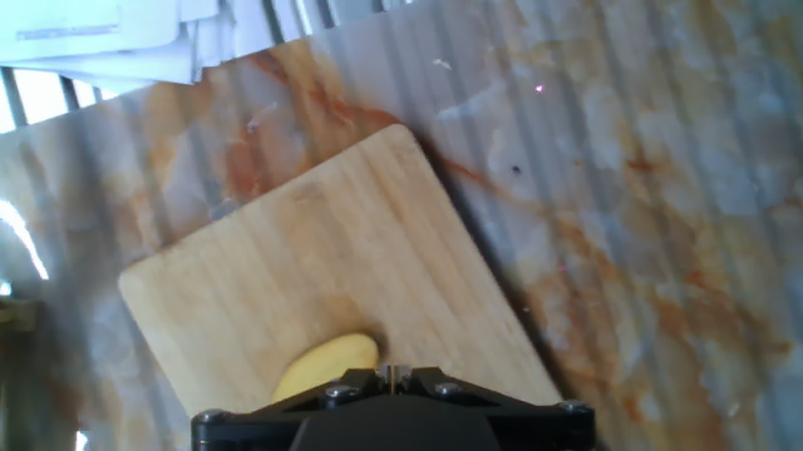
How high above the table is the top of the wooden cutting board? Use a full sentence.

Measured up from the table, the highest point of the wooden cutting board is at 20 millimeters.

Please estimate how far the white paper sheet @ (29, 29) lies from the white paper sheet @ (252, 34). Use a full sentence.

The vector from the white paper sheet @ (29, 29) to the white paper sheet @ (252, 34) has a length of 161 millimeters.

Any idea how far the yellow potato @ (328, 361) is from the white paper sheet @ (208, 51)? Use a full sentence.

The distance of the yellow potato @ (328, 361) from the white paper sheet @ (208, 51) is about 242 millimeters.

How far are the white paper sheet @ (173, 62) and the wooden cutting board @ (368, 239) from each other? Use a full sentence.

The distance separating the white paper sheet @ (173, 62) and the wooden cutting board @ (368, 239) is roughly 195 millimeters.

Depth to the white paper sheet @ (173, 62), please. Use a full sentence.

In this image, the depth of the white paper sheet @ (173, 62) is roughly 419 millimeters.

